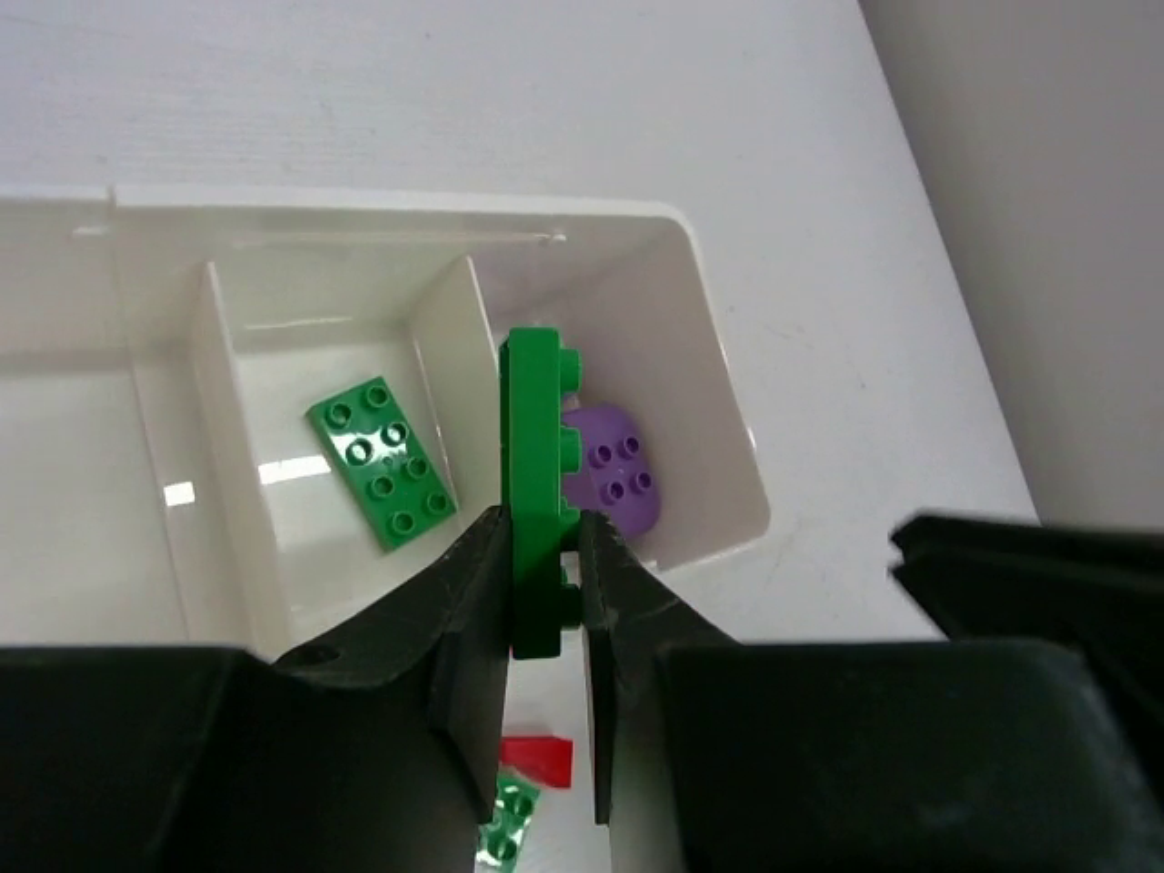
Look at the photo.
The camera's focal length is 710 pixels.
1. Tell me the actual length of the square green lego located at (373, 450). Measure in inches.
2.5 inches
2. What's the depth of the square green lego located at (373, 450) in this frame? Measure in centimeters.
27.9 centimeters
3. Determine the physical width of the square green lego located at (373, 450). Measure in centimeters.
3.3 centimeters
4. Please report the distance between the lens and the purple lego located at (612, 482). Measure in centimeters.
29.5 centimeters
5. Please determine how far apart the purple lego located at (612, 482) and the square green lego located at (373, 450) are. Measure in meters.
0.096 meters
